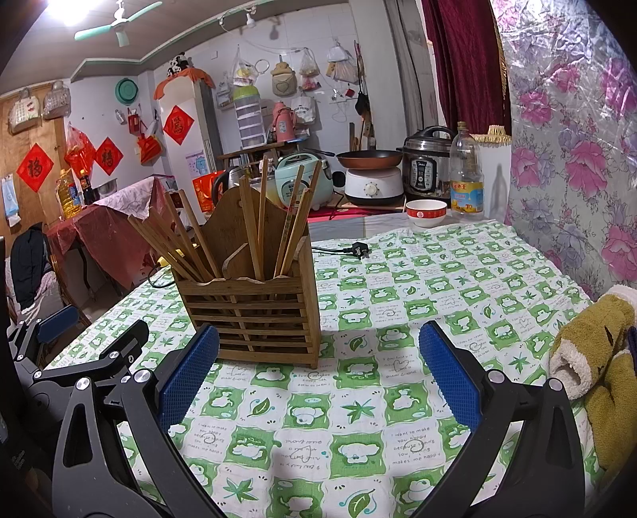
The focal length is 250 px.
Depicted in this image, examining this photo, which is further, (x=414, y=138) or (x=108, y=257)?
(x=108, y=257)

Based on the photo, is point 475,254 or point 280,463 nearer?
point 280,463

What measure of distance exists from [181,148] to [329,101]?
61.87 inches

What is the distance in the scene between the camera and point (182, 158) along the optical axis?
2153mm

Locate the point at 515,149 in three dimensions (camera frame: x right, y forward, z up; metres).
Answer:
(0.504, 0.431, 0.271)

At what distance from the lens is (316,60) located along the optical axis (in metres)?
1.815

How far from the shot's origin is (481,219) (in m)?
0.583

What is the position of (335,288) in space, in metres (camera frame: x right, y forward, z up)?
(0.027, 0.404, -0.056)

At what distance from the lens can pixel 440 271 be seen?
39.4cm

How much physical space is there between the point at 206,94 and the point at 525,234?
2791 mm

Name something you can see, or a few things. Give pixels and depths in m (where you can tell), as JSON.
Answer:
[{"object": "holder", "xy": [255, 315], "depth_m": 0.237}, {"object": "yellow-brown plush toy", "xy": [601, 371]}]

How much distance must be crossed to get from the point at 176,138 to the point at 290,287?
2649 mm

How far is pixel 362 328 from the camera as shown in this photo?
0.302 meters

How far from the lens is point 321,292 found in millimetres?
400

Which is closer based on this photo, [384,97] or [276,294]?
[276,294]

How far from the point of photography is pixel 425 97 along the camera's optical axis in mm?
1732

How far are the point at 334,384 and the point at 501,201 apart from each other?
776 millimetres

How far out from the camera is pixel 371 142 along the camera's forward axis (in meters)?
2.072
